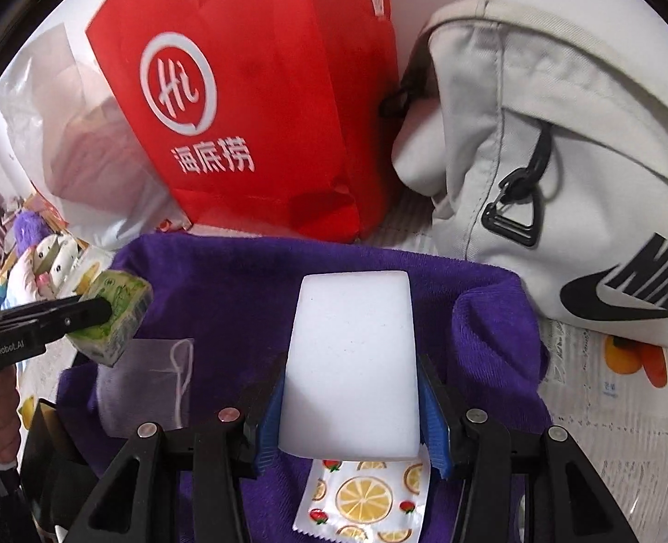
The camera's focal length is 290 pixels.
How far into the scene is pixel (434,152), counting from the camera?
6.0 inches

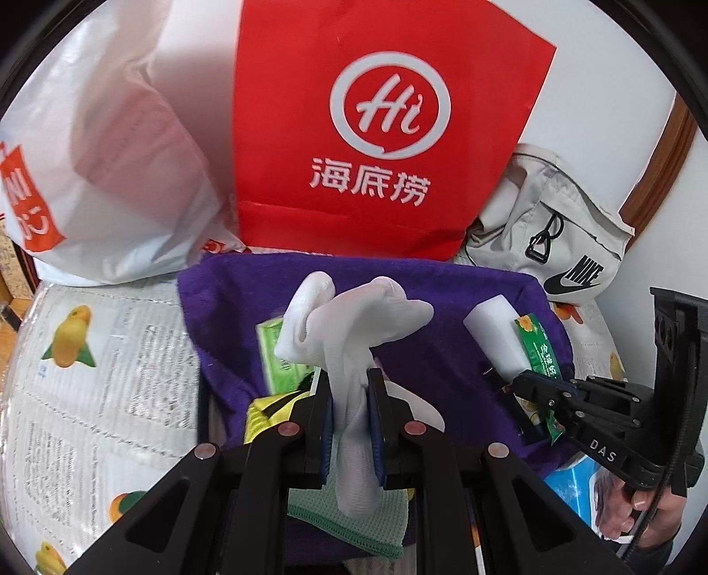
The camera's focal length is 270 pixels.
How far into the scene is pixel (150,265), counting from the camera?
7.0 inches

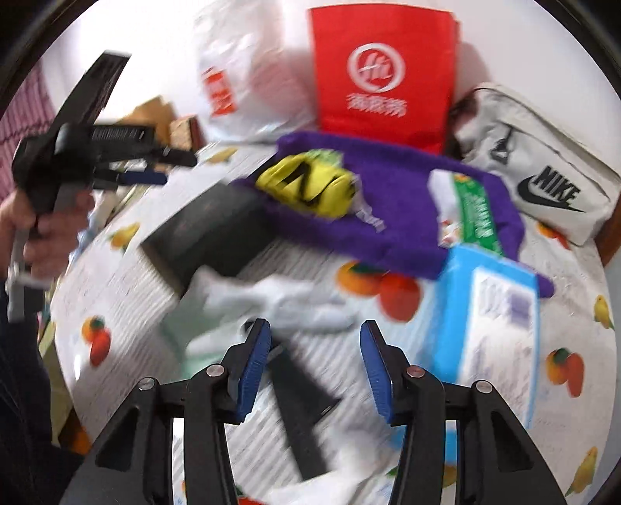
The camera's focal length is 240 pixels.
How far into the scene is pixel (374,452), counting from the camera?
5.1 inches

